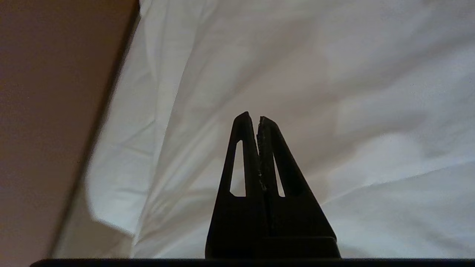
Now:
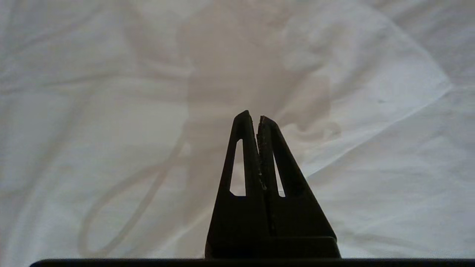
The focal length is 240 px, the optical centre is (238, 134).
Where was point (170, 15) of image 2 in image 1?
[351, 29]
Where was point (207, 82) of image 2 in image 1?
[364, 84]
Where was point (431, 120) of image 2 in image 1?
out of view
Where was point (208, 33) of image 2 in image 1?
[377, 51]
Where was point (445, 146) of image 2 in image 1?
out of view
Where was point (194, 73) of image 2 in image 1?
[355, 75]
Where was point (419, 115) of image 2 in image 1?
out of view
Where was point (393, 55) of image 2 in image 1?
out of view
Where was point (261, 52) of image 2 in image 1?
[414, 76]
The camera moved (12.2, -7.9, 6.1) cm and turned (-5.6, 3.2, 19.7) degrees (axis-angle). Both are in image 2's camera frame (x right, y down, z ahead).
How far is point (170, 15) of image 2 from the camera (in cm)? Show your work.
In image 1: (351, 29)
Lens distortion: small
Corrected for the turn = (351, 29) rotated by (5.6, -3.2, -19.7) degrees = (294, -29)
Parallax in x = 294 - 170 = 124 px
Pixels from centre = 294 - 238 = 56 px
Depth = (focal length * move right - pixels from centre * move ahead) / parallax = (240 * 12.2 - 56 * 6.1) / 124 = (2928 - 341.6) / 124 = 2586.4 / 124 = 20.9 cm
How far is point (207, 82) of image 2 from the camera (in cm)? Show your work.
In image 1: (364, 84)
Lens distortion: small
Corrected for the turn = (364, 84) rotated by (5.6, -3.2, -19.7) degrees = (323, 23)
Parallax in x = 323 - 207 = 116 px
Pixels from centre = 323 - 238 = 85 px
Depth = (focal length * move right - pixels from centre * move ahead) / parallax = (240 * 12.2 - 85 * 6.1) / 116 = (2928 - 518.5) / 116 = 2409.5 / 116 = 20.8 cm
